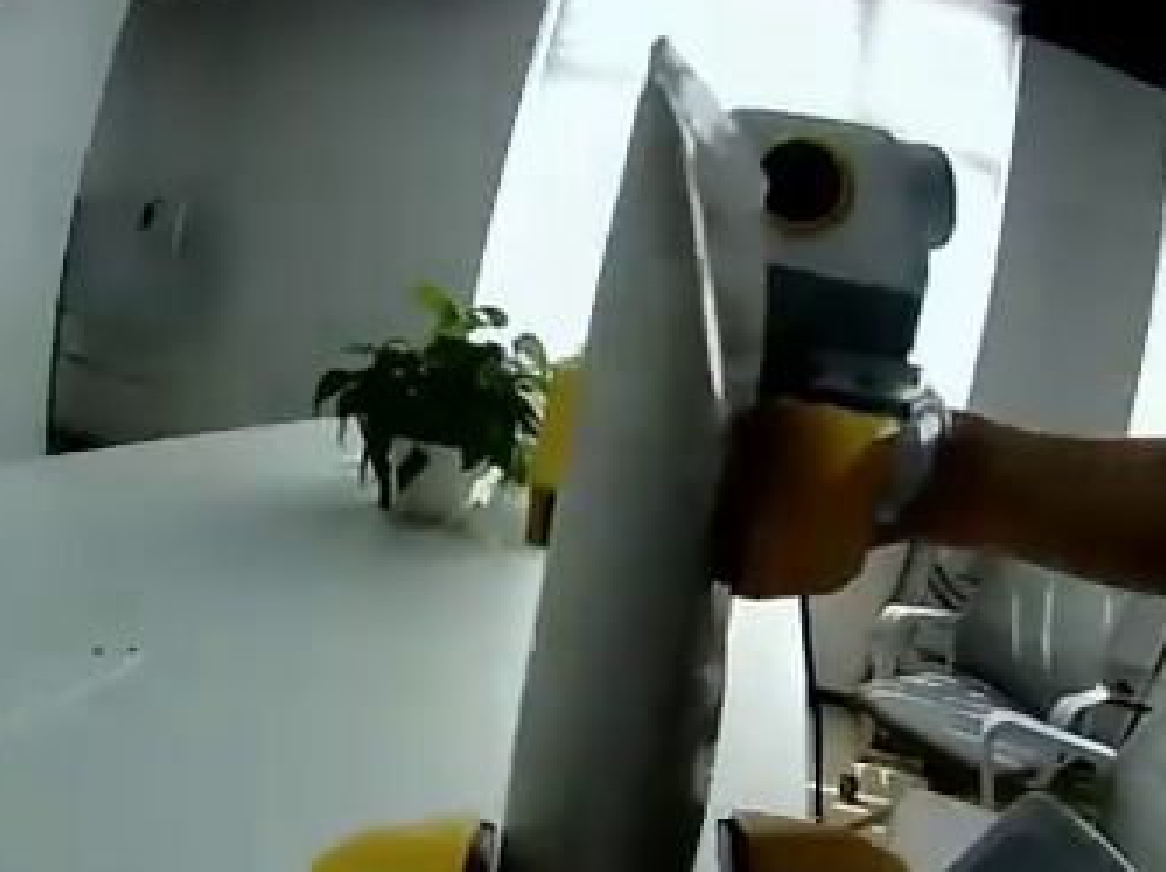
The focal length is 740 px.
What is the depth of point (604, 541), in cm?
7.5
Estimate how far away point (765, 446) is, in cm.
9.8
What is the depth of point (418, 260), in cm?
259.4
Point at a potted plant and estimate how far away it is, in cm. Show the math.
Location: (446, 411)
Edge pixels: (385, 341), (511, 482)
Span in the image = sqrt((511 - 385)^2 + (482 - 341)^2) = 189 px
Actual span ≈ 29.2 cm
Distance from the camera = focal length * actual span / span in the image = 740 * 29.2 / 189 = 114.3 cm
